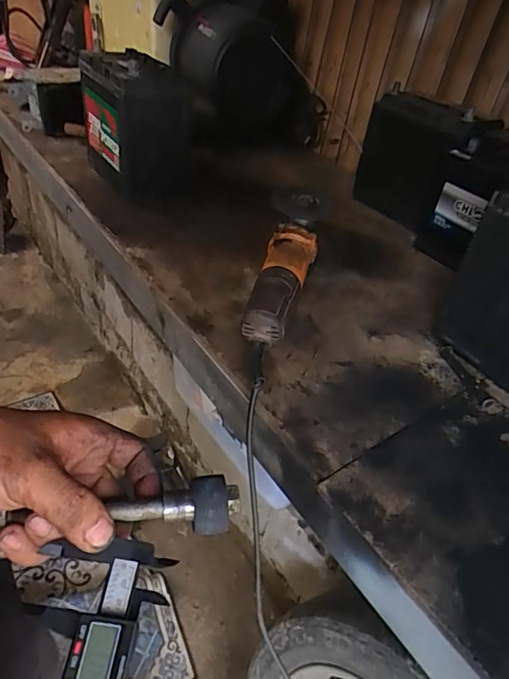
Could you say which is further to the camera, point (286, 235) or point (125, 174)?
point (125, 174)

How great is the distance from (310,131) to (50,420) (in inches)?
42.90

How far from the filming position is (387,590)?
0.412 meters

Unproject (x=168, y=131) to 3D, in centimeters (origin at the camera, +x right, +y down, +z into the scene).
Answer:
(-14.2, -34.1, 76.7)

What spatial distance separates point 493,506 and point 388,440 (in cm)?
11.1

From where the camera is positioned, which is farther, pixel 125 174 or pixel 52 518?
pixel 125 174

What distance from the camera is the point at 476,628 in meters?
0.356

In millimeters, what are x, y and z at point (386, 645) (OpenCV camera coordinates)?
(211, 488, 749)

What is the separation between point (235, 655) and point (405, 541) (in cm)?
101.0

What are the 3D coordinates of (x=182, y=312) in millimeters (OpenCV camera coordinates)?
(-94, -36, 611)

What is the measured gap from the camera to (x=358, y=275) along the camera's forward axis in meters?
0.744

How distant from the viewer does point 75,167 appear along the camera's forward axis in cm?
90.5

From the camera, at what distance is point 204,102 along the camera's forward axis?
996 mm

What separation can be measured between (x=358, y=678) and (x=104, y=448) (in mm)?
746

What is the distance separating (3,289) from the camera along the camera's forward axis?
87.29 inches

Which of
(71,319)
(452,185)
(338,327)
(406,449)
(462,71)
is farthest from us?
(71,319)

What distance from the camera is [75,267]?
6.629 feet

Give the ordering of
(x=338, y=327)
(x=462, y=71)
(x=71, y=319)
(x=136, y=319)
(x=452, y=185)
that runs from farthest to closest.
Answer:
(x=71, y=319)
(x=136, y=319)
(x=462, y=71)
(x=452, y=185)
(x=338, y=327)

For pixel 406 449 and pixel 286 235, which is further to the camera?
pixel 286 235

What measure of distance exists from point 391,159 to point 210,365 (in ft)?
1.840

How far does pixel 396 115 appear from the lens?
0.860 metres

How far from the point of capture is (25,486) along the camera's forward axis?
0.235 metres

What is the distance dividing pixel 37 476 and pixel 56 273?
2.287m
